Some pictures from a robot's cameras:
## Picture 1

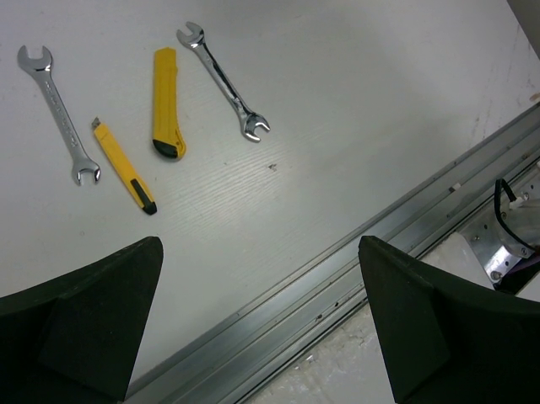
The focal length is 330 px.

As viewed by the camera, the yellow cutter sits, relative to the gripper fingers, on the left.
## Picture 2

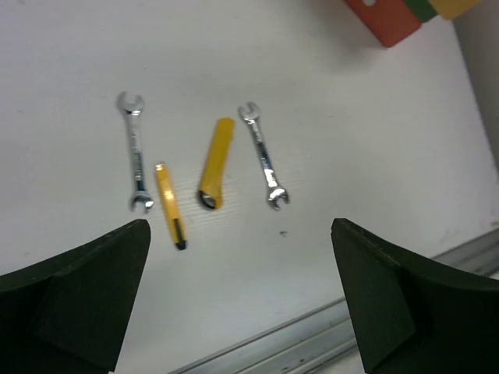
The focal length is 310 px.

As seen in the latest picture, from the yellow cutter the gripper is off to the right.
